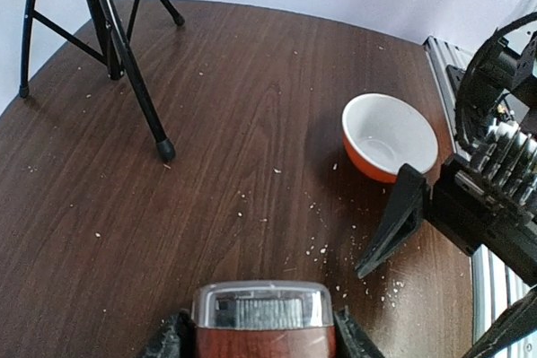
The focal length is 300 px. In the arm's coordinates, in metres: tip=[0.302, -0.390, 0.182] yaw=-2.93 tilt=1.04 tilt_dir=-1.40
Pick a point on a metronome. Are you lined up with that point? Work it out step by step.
Metronome: at (262, 331)
Spot straight below the gripper: (261, 328)
Offset right in the image ≈ -0.001 m
Offset up in the image ≈ -0.004 m
Image right, in the arm's axes = (cos(yaw), sin(yaw)) = (cos(-2.93), sin(-2.93)) = (-0.978, -0.210)
Image up, in the arm's axes = (-sin(yaw), cos(yaw)) = (0.210, -0.978)
Move = offset right · image right + offset up · image up = -0.001 · (-0.978, -0.210) + (-0.004) · (0.210, -0.978) = (0.000, 0.004) m
New position = tip + move = (0.302, -0.390) + (0.000, 0.004) = (0.302, -0.386) m
Length of the move = √(0.000² + 0.004²) = 0.004 m
Lined up (within 0.02 m)? 0.004 < 0.02, so yes
